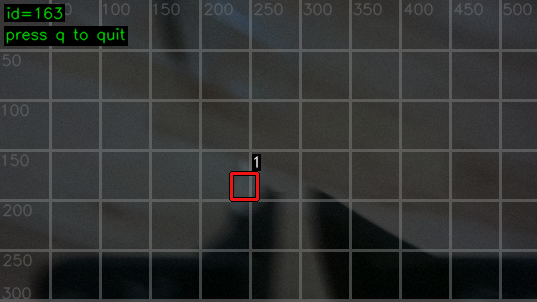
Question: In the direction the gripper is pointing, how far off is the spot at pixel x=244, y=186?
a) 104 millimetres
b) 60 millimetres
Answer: b) 60 millimetres

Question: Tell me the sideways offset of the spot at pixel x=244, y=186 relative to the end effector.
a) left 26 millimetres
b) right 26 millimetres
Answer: a) left 26 millimetres

